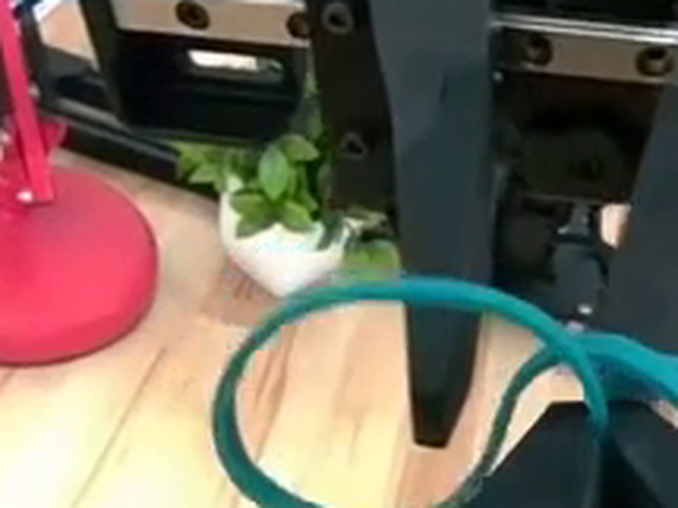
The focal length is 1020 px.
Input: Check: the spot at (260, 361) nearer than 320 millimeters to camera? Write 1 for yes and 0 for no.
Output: 0
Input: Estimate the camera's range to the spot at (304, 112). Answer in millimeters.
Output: Approximately 208 millimeters
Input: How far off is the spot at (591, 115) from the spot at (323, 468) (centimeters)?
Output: Approximately 40.4 centimeters
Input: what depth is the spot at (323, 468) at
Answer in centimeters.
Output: Approximately 55.9 centimeters
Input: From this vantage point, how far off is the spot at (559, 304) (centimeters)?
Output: Approximately 68.3 centimeters
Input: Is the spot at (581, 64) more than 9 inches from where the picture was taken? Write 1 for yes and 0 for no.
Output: 0
